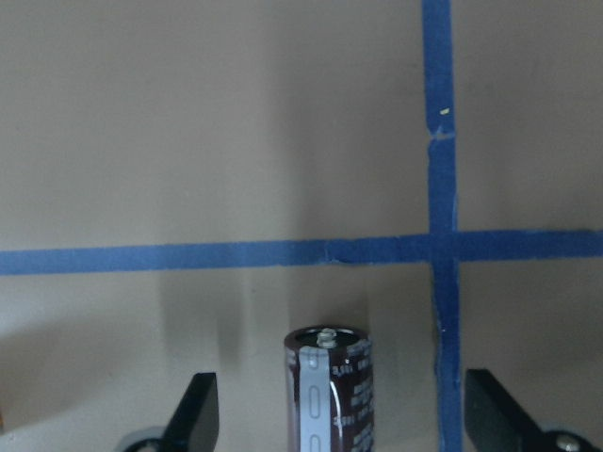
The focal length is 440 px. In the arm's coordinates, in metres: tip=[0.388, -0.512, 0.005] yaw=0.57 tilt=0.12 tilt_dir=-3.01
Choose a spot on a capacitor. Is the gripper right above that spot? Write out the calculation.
Capacitor: pixel (328, 390)
Spot straight below the gripper: (337, 383)
Offset right in the image ≈ -0.002 m
Offset up in the image ≈ 0.008 m
Image right, in the arm's axes = (cos(yaw), sin(yaw)) = (cos(0.57), sin(0.57)) = (0.842, 0.540)
Image up, in the arm's axes = (-sin(yaw), cos(yaw)) = (-0.540, 0.842)
Move = offset right × image right + offset up × image up = -0.002 × (0.842, 0.540) + 0.008 × (-0.540, 0.842) = (-0.006, 0.006) m
Target = tip + move = (0.388, -0.512) + (-0.006, 0.006) = (0.382, -0.506) m
Distance to move = √((-0.006)² + 0.006²) = 0.008 m
Lined up (within 0.02 m)? 0.008 < 0.02, so yes
